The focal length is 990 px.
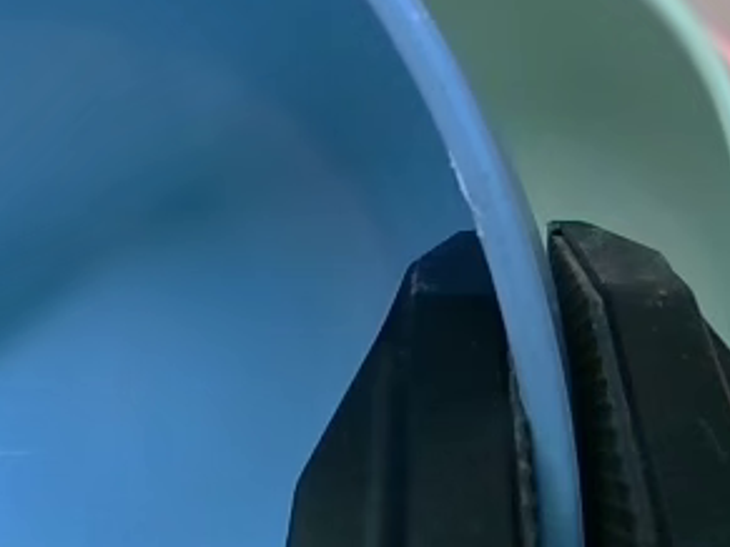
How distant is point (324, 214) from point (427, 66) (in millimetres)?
49

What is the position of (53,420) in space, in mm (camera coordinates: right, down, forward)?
(-42, 20, 140)

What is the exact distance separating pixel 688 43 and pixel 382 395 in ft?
0.380

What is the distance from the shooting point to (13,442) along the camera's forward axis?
14.3cm

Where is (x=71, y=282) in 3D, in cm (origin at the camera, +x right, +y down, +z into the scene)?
(-3.9, 0.1, 13.7)

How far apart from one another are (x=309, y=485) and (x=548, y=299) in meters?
0.020

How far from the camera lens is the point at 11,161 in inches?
5.23

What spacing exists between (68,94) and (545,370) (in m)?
0.082

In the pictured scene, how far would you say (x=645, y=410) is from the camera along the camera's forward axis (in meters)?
0.064

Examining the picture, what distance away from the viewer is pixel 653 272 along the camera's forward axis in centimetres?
7.6

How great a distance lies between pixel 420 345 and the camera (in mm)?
71

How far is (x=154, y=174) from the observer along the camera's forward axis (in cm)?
12.7

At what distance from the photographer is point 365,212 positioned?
0.112 metres

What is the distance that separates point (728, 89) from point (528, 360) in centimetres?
10.1

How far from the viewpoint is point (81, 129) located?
127mm

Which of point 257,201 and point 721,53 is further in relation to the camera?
point 721,53

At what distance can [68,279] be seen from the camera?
138mm

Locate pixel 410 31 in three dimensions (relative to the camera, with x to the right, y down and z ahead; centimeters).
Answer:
(0.3, -1.7, 6.9)
